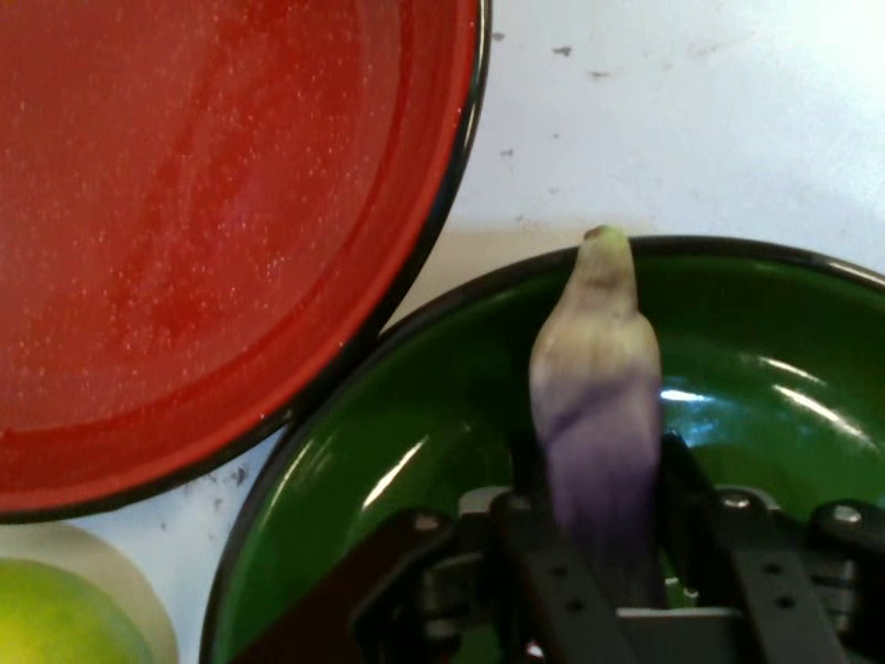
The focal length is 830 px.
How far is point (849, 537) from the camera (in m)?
0.13
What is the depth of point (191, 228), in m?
0.23
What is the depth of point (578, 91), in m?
0.23
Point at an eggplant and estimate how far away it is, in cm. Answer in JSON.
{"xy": [596, 417], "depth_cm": 16.1}
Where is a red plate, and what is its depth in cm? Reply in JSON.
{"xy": [208, 208], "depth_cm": 23.0}
